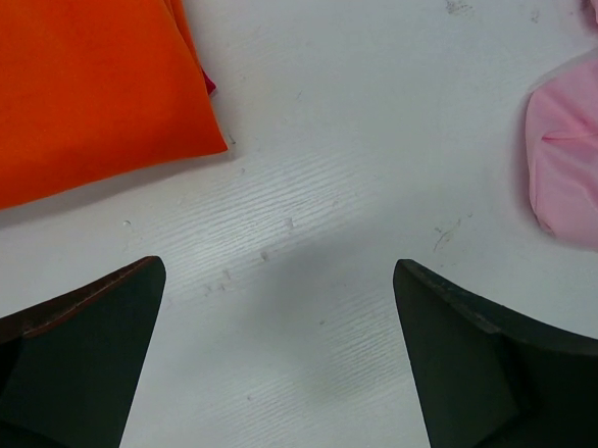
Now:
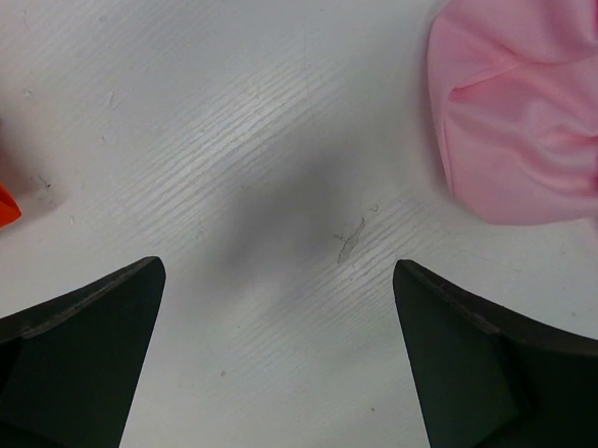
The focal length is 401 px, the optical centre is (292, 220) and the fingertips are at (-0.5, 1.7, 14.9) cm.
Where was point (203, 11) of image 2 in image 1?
[378, 54]
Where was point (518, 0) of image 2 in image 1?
[595, 87]
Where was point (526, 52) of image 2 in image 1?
[596, 123]
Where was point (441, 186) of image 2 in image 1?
[525, 209]
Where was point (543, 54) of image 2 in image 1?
out of view
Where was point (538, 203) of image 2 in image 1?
out of view
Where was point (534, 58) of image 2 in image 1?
out of view
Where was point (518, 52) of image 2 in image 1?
[590, 123]
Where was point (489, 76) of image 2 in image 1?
[568, 136]
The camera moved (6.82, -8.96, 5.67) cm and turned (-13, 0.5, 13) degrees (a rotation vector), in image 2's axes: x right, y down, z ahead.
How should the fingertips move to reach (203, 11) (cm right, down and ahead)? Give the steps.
In image 1: (378, 54)
Lens distortion: small
Corrected for the turn = (378, 54) rotated by (13, -0.5, -13) degrees = (330, -83)
Shift in x = 330 - 203 = 127 px
Pixels from centre = 330 - 292 = 38 px
Depth = (focal length * move right - pixels from centre * move ahead) / shift = (401 * 6.82 - 38 * 5.67) / 127 = (2734.82 - 215.46) / 127 = 2519.36 / 127 = 19.8 cm
Right of the camera ~ -4.5 cm
Down from the camera ~ -10.5 cm
From the fingertips = (right, down, depth) - fingertips = (-4.5, -10.5, 19.8) - (-0.5, 1.7, 14.9) = (-4.0, -12.2, 4.9) cm
Between the fingers? no
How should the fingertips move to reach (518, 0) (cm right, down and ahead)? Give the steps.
In image 1: (595, 87)
Lens distortion: small
Corrected for the turn = (595, 87) rotated by (13, -0.5, -13) degrees = (576, -99)
Shift in y = -99 - 0 = -99 px
Pixels from centre = -99 - 220 = -319 px
Depth = (focal length * move down - pixels from centre * move ahead) / shift = (401 * (-8.96) - (-319) * 5.67) / (-99) = (-3592.96 - (-1808.73)) / (-99) = -1784.23 / (-99) = 18.0 cm
Right of the camera ~ 10.3 cm
Down from the camera ~ -10.1 cm
From the fingertips = (right, down, depth) - fingertips = (10.3, -10.1, 18.0) - (-0.5, 1.7, 14.9) = (10.8, -11.8, 3.1) cm
Between the fingers? no
